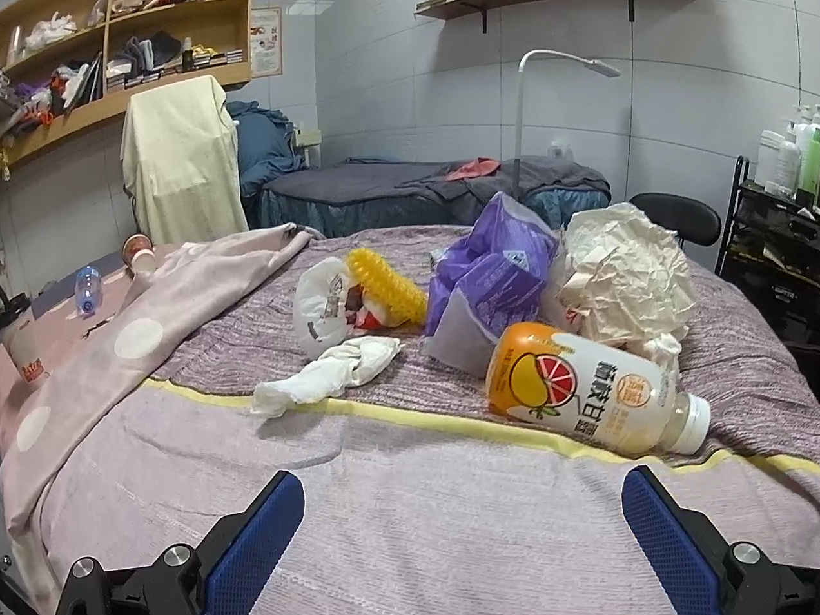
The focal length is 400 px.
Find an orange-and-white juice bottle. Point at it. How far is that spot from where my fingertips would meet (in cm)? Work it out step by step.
Where the fingertips would meet: at (464, 463), depth ≈ 13.1 cm
Orange-and-white juice bottle: at (593, 389), depth ≈ 21.5 cm
Ahead = object depth - fingertip depth = 21.5 - 13.1 = 8.4 cm
Right of the fingertips ≈ 7.2 cm
Down from the fingertips ≈ -1.8 cm
Total distance = √(ahead² + right² + down²) = √(8.4² + 7.2² + (-1.8)²) = 11.2 cm
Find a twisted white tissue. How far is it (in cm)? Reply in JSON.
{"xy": [329, 373], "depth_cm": 26.7}
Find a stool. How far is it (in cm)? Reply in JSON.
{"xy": [677, 218], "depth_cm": 99.0}
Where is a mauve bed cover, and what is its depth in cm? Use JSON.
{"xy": [451, 541], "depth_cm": 17.1}
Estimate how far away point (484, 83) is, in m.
1.446
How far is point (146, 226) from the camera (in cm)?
104.2
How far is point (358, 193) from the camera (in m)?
1.206
